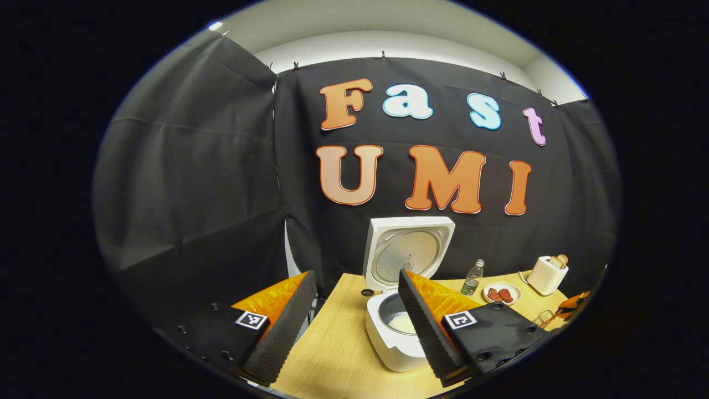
Of the spot at (x=232, y=287) and the spot at (x=451, y=249), which lies nearer to the camera?
A: the spot at (x=451, y=249)
B: the spot at (x=232, y=287)
B
Of the spot at (x=409, y=258) and the spot at (x=339, y=133), which lies nearer to the camera?
A: the spot at (x=409, y=258)
B: the spot at (x=339, y=133)
A
How far from the camera would you say the spot at (x=378, y=123) is?
A: 0.497 m
B: 1.106 m
C: 0.742 m
C
Tell me the distance between the camera and the spot at (x=317, y=86).
A: 0.443 m
B: 0.790 m
C: 0.249 m
B
What depth does the camera see the spot at (x=388, y=99) at?
A: 0.713 m
B: 1.348 m
A
